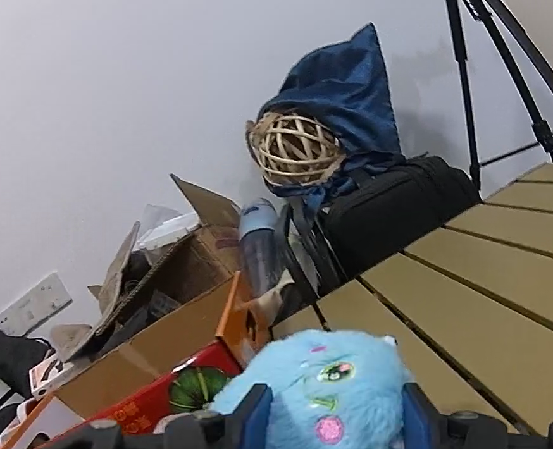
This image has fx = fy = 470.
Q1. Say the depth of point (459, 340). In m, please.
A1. Approximately 0.285 meters.

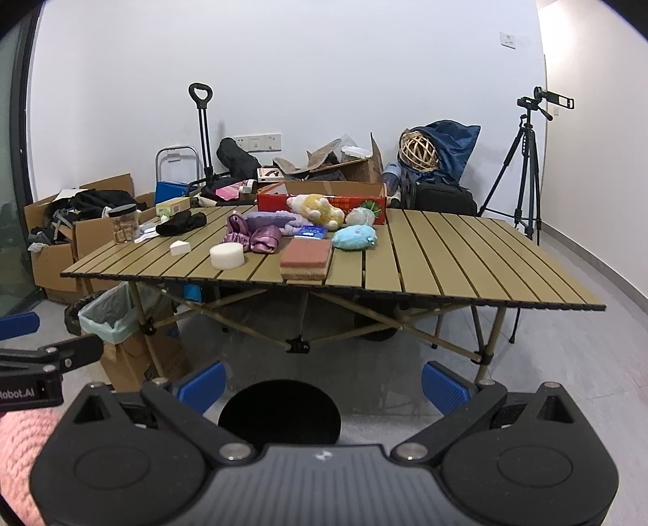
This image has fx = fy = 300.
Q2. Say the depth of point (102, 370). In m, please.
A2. Approximately 0.793 meters.

